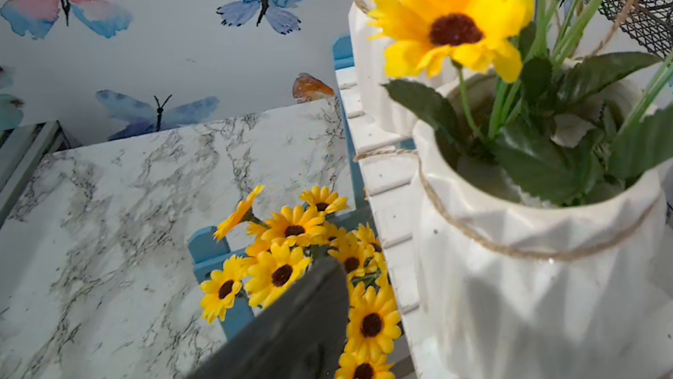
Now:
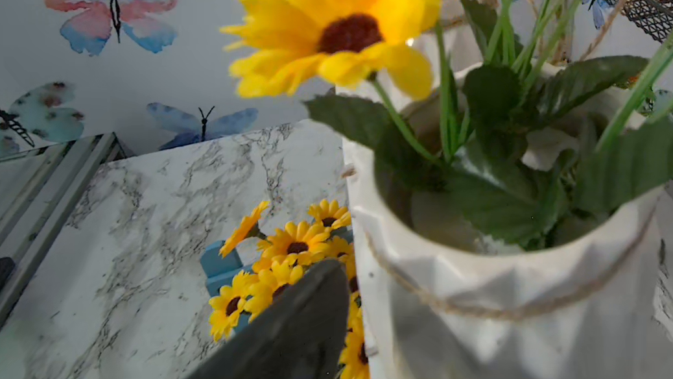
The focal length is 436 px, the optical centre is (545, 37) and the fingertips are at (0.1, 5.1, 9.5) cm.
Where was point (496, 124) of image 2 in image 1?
[529, 107]
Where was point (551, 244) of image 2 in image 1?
[590, 201]
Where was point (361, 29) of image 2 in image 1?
[464, 26]
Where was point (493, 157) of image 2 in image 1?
[532, 135]
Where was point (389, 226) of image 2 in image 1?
[462, 187]
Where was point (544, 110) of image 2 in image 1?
[563, 97]
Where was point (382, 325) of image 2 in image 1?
[438, 277]
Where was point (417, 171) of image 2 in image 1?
[465, 146]
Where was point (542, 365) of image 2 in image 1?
[583, 298]
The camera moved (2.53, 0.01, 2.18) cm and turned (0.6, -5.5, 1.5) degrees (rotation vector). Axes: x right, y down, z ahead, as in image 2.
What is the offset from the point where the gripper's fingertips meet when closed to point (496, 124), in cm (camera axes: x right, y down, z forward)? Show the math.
Same point in image 1: (529, 107)
Lens distortion: small
With the camera's turn undone = (529, 107) rotated by (-0.6, 5.5, -1.5) degrees = (573, 112)
Shift in x = 573 - 496 = 77 px
Pixels from centre = 573 - 545 = 28 px
Depth = (focal length * move right - pixels from centre * move ahead) / shift = (436 * 2.53 - 28 * 2.18) / 77 = (1103.08 - 61.04) / 77 = 1042.04 / 77 = 13.5 cm
Right of the camera: about -1.5 cm
Down from the camera: about 2.5 cm
Offset = (right, down, depth) - fingertips = (-1.5, 2.5, 13.5) - (0.1, 5.1, 9.5) = (-1.6, -2.6, 4.0) cm
If I closed now, would that point be between the fingertips? no
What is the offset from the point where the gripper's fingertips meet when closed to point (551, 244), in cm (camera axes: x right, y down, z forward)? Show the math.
Same point in image 1: (590, 201)
Lens distortion: small
With the camera's turn undone = (590, 201) rotated by (-0.6, 5.5, -1.5) degrees = (638, 207)
Shift in x = 638 - 551 = 87 px
Pixels from centre = 638 - 545 = 93 px
Depth = (focal length * move right - pixels from centre * move ahead) / shift = (436 * 2.53 - 93 * 2.18) / 87 = (1103.08 - 202.74) / 87 = 900.34 / 87 = 10.3 cm
Right of the camera: about 0.1 cm
Down from the camera: about 4.6 cm
Offset = (right, down, depth) - fingertips = (0.1, 4.6, 10.3) - (0.1, 5.1, 9.5) = (0.0, -0.5, 0.8) cm
If I closed now, would that point be between the fingertips? maybe
